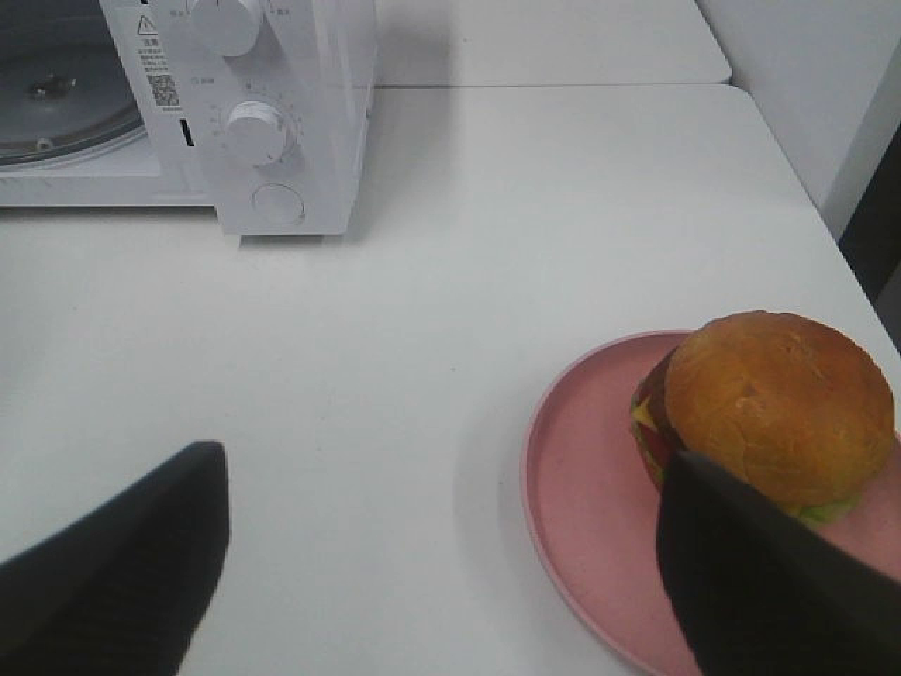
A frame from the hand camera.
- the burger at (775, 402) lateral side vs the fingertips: right
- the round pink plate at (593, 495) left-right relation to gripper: right
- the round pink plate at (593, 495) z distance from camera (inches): 14.9
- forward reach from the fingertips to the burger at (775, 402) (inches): 6.3
